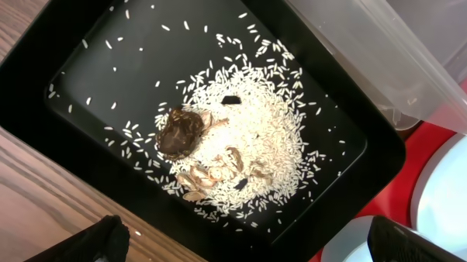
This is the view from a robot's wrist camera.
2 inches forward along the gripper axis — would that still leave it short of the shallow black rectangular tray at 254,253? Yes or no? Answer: Yes
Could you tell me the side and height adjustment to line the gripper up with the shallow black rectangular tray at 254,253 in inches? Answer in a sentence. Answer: Shift it 0.2 inches to the right and 5.8 inches down.
